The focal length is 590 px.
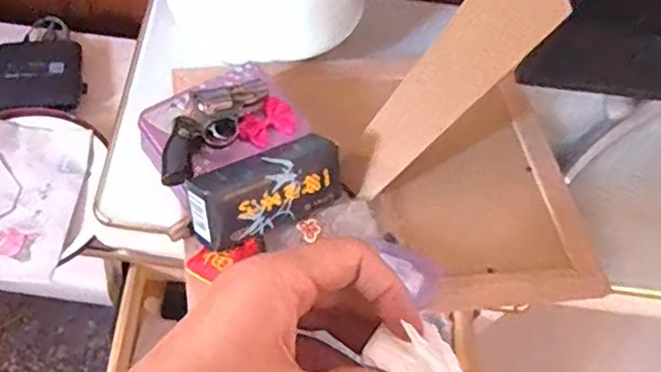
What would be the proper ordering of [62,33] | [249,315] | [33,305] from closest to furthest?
[249,315]
[62,33]
[33,305]

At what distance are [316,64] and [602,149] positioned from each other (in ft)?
0.94

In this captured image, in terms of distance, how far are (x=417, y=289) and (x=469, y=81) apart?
0.17 meters

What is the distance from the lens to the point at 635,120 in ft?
2.12

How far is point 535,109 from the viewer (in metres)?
0.61

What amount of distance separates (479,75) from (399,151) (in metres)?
0.09

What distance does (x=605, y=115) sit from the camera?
0.64 m

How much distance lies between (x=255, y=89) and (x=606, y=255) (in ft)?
1.10

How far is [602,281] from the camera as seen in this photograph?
54.4 centimetres

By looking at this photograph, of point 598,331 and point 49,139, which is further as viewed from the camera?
point 598,331

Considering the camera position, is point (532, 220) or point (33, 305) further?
point (33, 305)

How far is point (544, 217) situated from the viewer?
56.5 centimetres

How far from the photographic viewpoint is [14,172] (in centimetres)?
60.2

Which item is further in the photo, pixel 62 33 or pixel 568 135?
pixel 62 33

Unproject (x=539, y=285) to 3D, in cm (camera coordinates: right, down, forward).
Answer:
(16.7, 8.2, 52.4)

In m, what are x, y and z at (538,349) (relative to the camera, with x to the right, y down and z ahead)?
(0.283, 0.230, 0.893)

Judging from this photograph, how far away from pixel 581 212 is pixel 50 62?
2.013ft

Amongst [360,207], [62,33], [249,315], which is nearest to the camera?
[249,315]

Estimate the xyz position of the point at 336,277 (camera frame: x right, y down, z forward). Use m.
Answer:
(0.001, 0.040, 0.261)

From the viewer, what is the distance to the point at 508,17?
1.624ft

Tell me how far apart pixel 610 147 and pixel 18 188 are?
1.965 ft

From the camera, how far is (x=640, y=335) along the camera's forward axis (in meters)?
0.91

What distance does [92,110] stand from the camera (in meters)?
0.69
